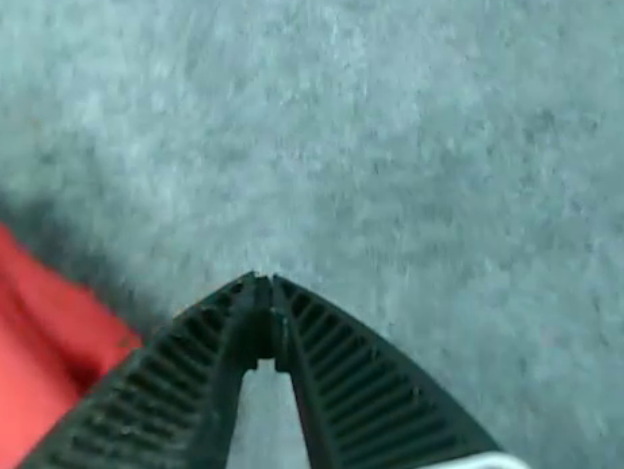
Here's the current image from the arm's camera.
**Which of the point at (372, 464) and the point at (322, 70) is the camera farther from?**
The point at (322, 70).

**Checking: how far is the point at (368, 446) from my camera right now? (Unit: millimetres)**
89 mm.

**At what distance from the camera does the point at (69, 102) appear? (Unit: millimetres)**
168 mm.

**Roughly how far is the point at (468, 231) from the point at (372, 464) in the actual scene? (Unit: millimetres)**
98 mm.

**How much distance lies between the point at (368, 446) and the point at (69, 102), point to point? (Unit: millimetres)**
128 mm.

